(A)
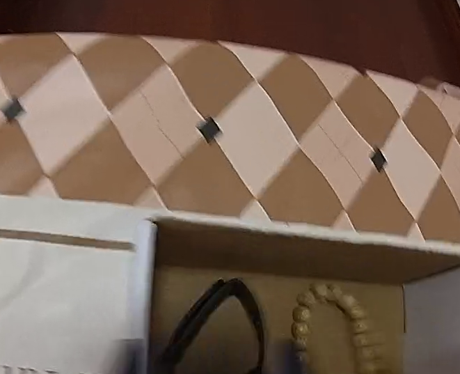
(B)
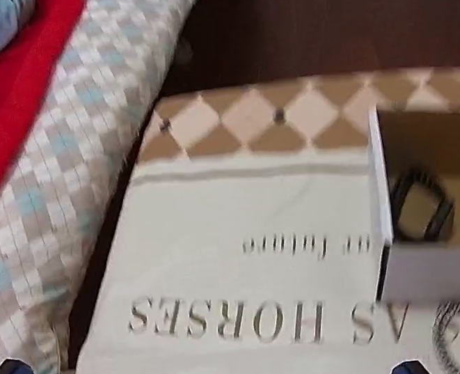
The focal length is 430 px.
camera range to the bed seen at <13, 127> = 45.3 centimeters
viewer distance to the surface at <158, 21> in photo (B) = 69.3 centimeters
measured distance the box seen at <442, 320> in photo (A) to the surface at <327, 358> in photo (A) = 7.2 centimeters
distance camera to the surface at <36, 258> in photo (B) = 37.2 centimeters
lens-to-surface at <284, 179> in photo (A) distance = 26.4 centimeters
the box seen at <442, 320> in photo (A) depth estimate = 22.0 centimeters
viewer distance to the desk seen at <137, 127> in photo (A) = 24.9 centimeters
